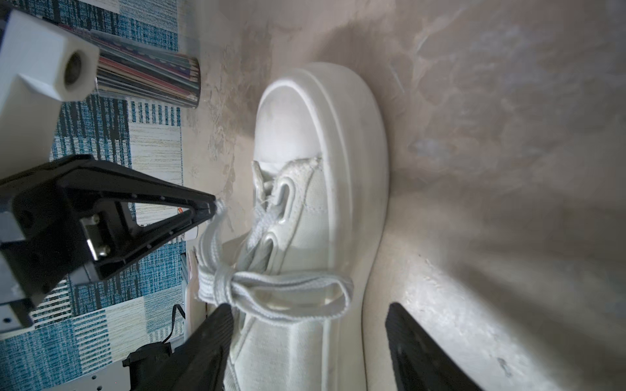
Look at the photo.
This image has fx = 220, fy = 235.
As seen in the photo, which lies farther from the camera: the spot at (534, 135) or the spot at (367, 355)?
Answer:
spot at (367, 355)
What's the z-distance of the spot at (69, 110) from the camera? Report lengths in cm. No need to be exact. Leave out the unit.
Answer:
47
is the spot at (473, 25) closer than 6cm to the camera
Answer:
no
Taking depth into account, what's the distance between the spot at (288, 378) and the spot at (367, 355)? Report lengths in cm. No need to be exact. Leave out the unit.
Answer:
6
